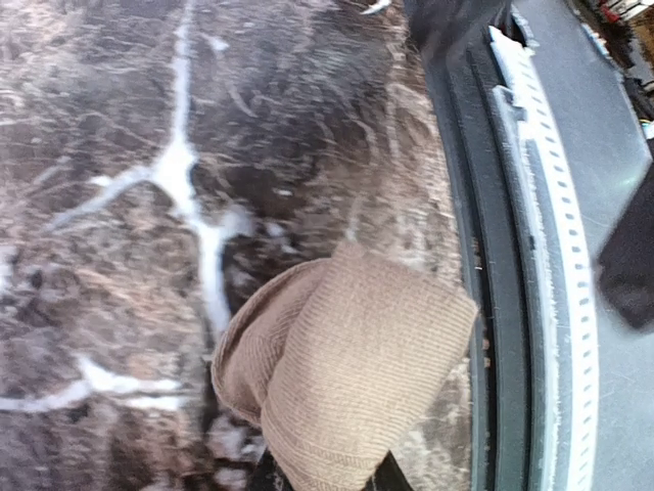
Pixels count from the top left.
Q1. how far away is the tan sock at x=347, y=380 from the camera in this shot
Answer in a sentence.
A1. From where the picture was taken, the tan sock at x=347, y=380 is about 64 millimetres away.

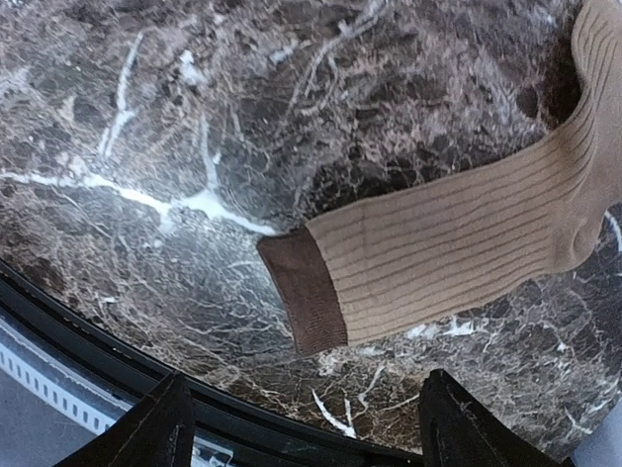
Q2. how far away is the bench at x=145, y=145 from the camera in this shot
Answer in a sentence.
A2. From where the picture was taken, the bench at x=145, y=145 is about 157 millimetres away.

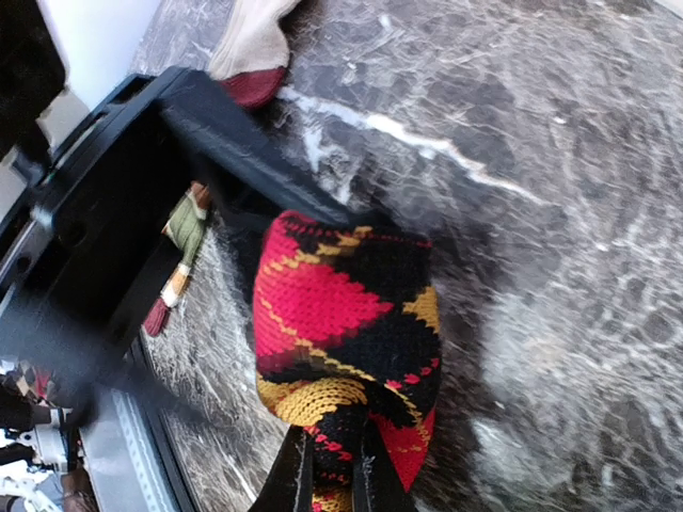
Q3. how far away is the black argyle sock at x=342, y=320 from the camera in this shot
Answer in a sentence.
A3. From where the picture was taken, the black argyle sock at x=342, y=320 is about 73 millimetres away.

